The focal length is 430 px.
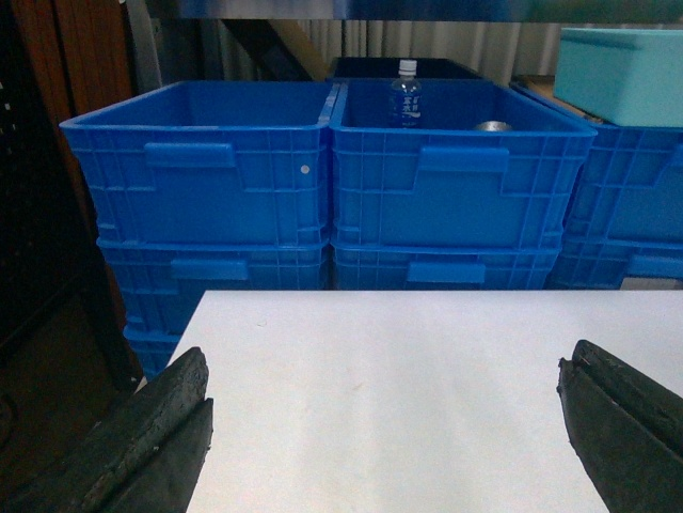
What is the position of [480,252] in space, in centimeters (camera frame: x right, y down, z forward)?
(17.4, -1.8, 57.6)

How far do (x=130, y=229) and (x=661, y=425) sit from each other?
0.603 m

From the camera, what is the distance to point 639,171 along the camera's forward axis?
557 millimetres

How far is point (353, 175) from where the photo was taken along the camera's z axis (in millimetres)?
534

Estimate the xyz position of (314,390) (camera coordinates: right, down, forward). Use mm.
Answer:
(-36, 125, 434)

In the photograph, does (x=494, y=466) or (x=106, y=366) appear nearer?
(x=494, y=466)

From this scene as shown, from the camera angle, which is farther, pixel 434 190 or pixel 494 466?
pixel 434 190

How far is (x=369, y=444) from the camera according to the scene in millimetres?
379

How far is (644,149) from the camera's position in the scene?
54.1cm

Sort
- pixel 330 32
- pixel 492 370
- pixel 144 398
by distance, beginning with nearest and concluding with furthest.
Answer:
pixel 144 398, pixel 492 370, pixel 330 32

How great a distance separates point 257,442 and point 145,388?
324mm

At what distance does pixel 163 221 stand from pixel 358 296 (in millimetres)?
269

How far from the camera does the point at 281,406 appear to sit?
41.6cm

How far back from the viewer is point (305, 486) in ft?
1.123

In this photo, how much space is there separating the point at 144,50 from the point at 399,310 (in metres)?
0.647

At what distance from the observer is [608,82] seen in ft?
1.765

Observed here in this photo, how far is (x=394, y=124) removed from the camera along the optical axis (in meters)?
0.820

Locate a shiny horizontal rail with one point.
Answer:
[353, 10]
